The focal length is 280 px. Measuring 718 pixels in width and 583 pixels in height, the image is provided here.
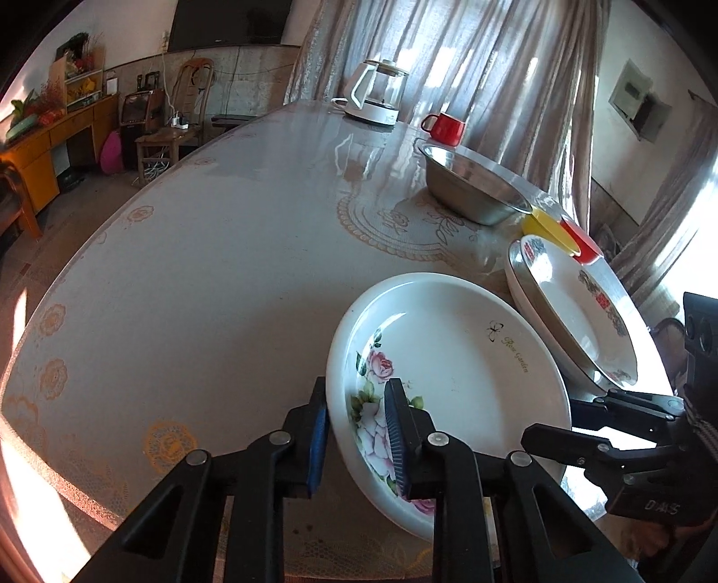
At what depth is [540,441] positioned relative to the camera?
113mm

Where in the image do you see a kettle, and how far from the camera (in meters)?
(377, 99), 0.513 meters

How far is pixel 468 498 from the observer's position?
0.053 m

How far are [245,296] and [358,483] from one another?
0.119 meters

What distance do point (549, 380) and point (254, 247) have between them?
0.222 m

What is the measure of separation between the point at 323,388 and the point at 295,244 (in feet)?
0.400

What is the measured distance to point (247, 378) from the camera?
0.409 ft

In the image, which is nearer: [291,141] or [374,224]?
[374,224]

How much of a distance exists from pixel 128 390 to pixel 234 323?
72 mm

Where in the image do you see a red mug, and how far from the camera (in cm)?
(444, 128), 61.3 cm

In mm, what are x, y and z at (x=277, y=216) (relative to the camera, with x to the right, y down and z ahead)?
(-66, -79, 211)

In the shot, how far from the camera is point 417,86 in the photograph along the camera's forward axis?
1.298 m

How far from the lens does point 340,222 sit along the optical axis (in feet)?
0.747

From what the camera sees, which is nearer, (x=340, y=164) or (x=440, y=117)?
(x=340, y=164)

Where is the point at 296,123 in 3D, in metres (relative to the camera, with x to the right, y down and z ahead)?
(-0.112, -0.352, 0.418)

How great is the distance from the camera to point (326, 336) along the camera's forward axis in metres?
0.153

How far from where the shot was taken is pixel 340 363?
0.110 metres

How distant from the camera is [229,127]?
1393 millimetres

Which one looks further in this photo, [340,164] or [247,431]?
[340,164]
